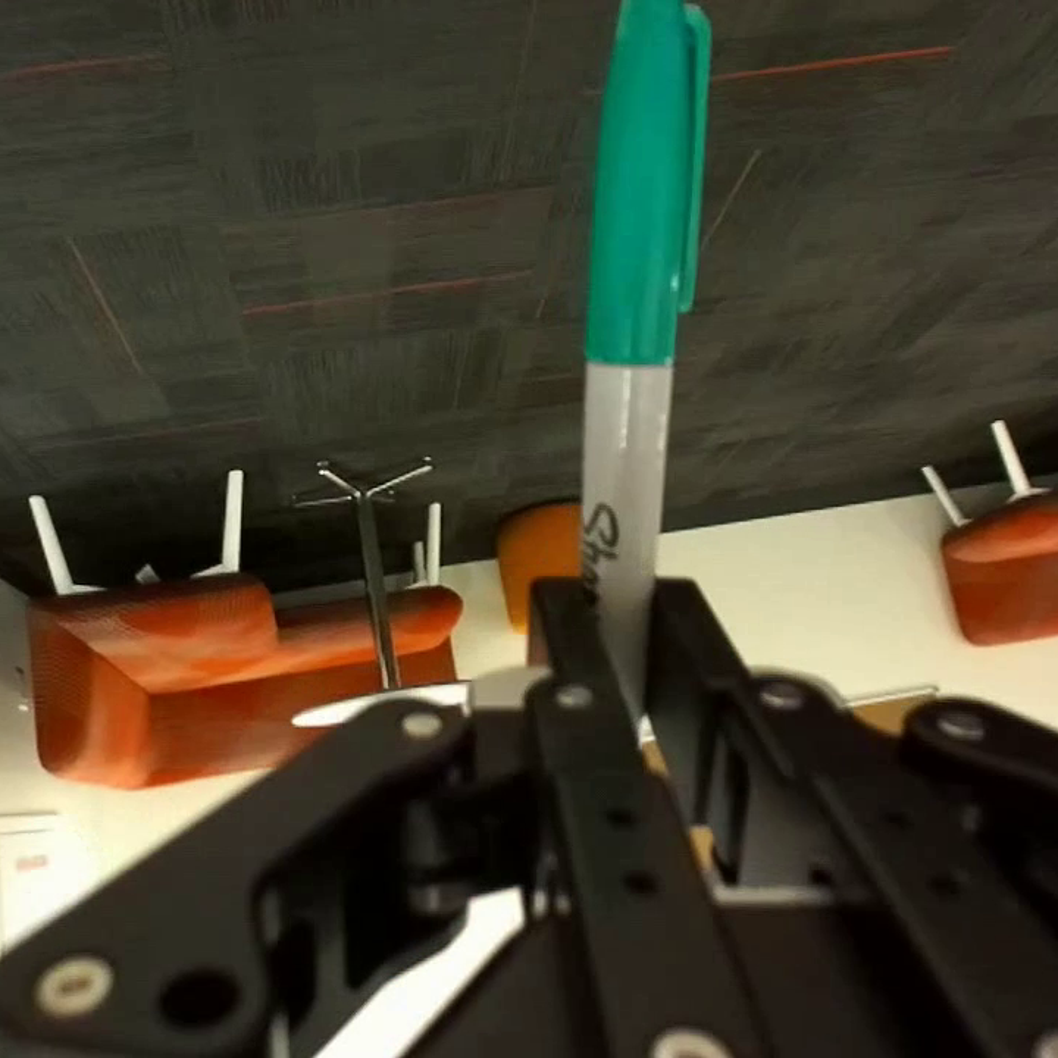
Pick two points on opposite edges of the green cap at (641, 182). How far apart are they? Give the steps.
Physical size ~ 1.4 cm
Edges: (596, 179), (700, 186)
Size in pixels = sqrt((700 - 596)**2 + (186 - 179)**2) = 104 px
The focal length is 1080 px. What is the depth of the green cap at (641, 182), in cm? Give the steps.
Distance = focal length * physical size / size in pixels = 1080 * 1.4 / 104 = 14.5 cm
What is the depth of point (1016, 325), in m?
3.12
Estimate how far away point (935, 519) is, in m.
4.65
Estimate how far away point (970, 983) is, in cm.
7.5
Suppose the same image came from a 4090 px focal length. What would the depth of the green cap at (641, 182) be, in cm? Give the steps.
Distance = focal length * physical size / size in pixels = 4090 * 1.4 / 104 = 55.1 cm
